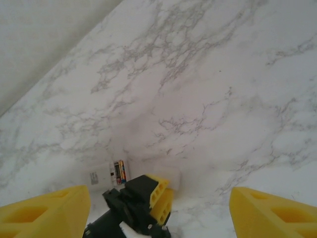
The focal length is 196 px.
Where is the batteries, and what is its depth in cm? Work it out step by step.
Location: (119, 172)
Edge pixels: (118, 161), (122, 183)
Apparent size = sqrt((122 - 118)^2 + (183 - 161)^2) = 22 px
Physical size: about 4.6 cm
Depth = focal length * physical size / apparent size = 196 * 4.6 / 22 = 41.0 cm
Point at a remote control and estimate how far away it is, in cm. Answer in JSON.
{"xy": [96, 177], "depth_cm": 42.1}
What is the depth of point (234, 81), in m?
0.328
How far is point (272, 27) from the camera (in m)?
0.312
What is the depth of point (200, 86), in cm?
35.7
